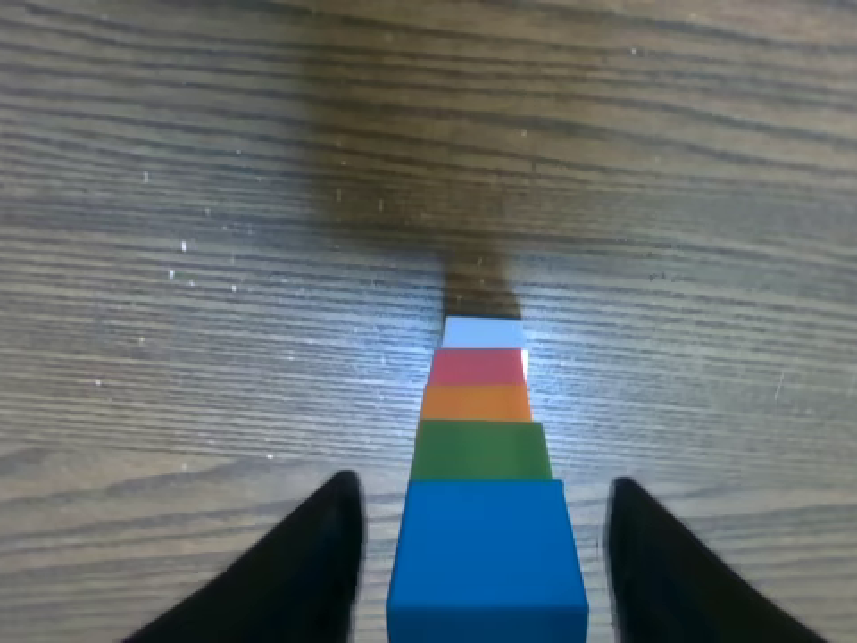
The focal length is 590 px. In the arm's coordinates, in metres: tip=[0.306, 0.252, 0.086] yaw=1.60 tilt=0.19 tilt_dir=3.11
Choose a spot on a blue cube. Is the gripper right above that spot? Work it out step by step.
Blue cube: pixel (484, 558)
Going straight down, the gripper lands at: (483, 372)
Gap right in the image ≈ -0.001 m
Gap up in the image ≈ 0.008 m, ignoring height (the point only appears below the landing spot because of the viewpoint)
Image right, in the arm's axes = (cos(yaw), sin(yaw)) = (cos(1.60), sin(1.60)) = (-0.029, 1.000)
Image up, in the arm's axes = (-sin(yaw), cos(yaw)) = (-1.000, -0.029)
Move = gap right × image right + gap up × image up = -0.001 × (-0.029, 1.000) + 0.008 × (-1.000, -0.029) = (-0.008, -0.001) m
Target = tip + move = (0.306, 0.252) + (-0.008, -0.001) = (0.298, 0.251) m
Length of the move = √((-0.008)² + (-0.001)²) = 0.008 m
Lined up (within 0.02 m)? 0.008 < 0.02, so yes
